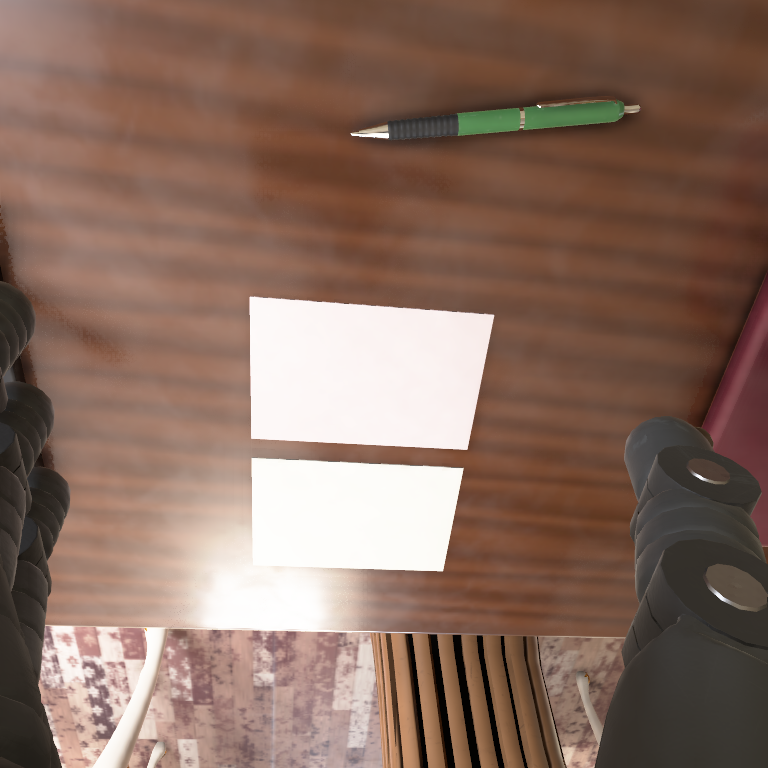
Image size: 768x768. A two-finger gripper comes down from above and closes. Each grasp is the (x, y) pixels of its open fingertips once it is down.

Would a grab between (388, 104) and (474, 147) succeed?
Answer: No

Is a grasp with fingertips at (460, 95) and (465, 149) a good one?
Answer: Yes

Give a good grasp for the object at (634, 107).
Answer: [[493, 156], [494, 83]]

